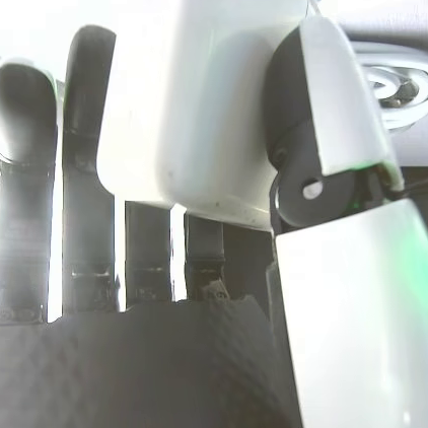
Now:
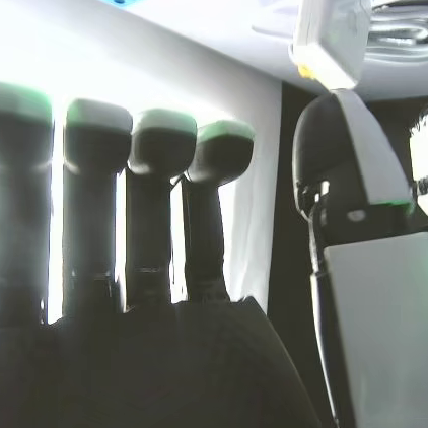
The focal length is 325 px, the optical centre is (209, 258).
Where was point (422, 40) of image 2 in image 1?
[381, 100]
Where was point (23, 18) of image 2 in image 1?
out of view
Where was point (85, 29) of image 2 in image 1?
out of view
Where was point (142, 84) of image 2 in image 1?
out of view
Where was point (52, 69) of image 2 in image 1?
out of view
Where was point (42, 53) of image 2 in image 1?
out of view
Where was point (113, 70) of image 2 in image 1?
out of view
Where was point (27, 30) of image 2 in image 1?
out of view
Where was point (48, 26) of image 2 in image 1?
out of view
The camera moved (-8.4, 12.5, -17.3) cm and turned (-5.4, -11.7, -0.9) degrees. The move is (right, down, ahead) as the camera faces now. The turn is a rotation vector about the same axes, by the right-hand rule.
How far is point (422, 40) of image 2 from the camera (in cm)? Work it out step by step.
Match in image 1: (381, 100)
Lens distortion: too large to triangulate
Depth ≈ 34.7 cm
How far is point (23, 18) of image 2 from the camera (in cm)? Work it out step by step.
Match in image 1: out of view, so can't triangulate
Depth ≈ 37.8 cm
